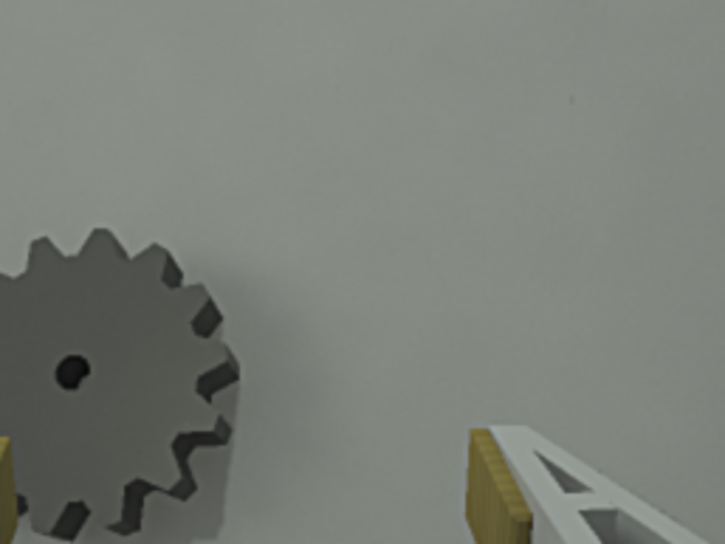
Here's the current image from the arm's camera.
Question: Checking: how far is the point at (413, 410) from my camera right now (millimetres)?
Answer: approximately 151 mm

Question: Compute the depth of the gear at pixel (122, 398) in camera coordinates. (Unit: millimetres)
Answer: approximately 144 mm

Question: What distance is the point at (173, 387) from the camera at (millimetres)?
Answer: approximately 144 mm

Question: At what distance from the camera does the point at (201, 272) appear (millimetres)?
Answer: approximately 161 mm

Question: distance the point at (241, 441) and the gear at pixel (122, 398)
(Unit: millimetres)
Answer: approximately 19 mm

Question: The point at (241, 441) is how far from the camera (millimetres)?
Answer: approximately 151 mm

